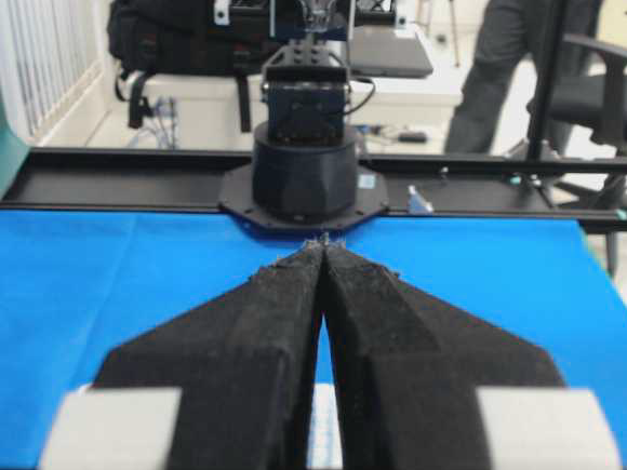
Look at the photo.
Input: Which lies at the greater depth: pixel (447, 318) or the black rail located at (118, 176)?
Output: The black rail located at (118, 176)
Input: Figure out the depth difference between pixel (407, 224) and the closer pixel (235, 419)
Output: 75.8 cm
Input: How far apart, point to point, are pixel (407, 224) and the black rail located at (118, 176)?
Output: 39.6 cm
